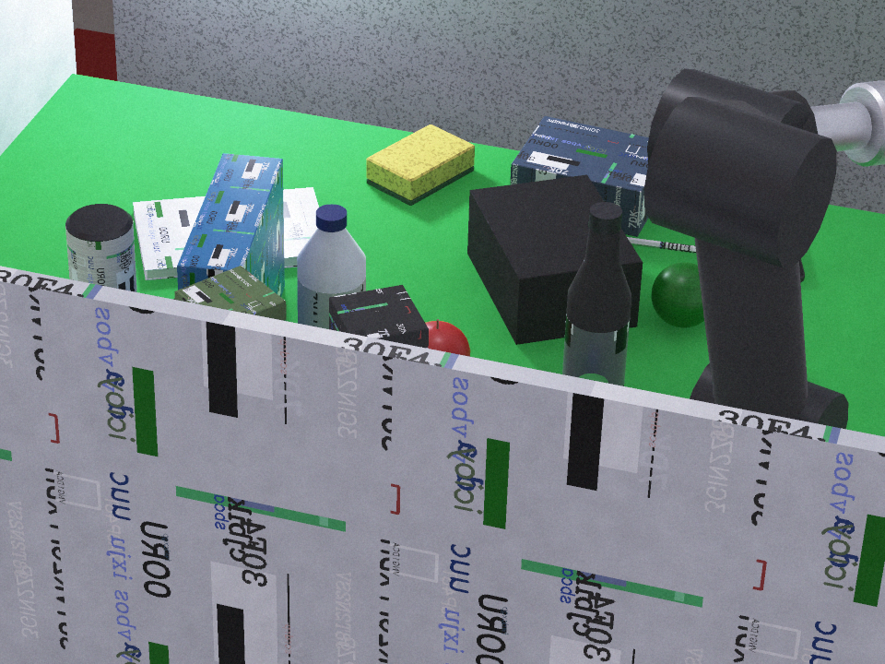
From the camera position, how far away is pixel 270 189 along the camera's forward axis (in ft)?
7.801

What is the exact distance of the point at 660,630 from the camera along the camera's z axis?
1.927m

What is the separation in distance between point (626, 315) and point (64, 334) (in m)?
0.579

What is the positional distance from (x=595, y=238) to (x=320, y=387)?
1.407 ft

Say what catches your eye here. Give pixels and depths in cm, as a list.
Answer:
- ball (678, 295): 243.1 cm
- box (537, 252): 243.6 cm

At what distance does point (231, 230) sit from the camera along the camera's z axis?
2.316 m

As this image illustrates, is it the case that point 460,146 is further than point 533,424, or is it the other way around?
point 460,146

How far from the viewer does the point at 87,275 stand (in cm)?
238.9

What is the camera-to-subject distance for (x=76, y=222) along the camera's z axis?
7.816 feet

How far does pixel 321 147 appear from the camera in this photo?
2.750m

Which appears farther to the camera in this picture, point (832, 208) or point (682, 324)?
point (832, 208)

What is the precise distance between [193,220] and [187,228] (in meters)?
0.015

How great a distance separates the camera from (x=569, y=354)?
7.530 ft

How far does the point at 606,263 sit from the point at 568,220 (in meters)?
0.256

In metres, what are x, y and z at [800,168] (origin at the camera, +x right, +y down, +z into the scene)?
(0.264, -0.121, 1.787)

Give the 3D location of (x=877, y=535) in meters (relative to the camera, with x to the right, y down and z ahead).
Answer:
(0.325, 0.152, 1.814)

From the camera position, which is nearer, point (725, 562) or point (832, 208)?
point (725, 562)

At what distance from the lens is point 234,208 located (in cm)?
234.7
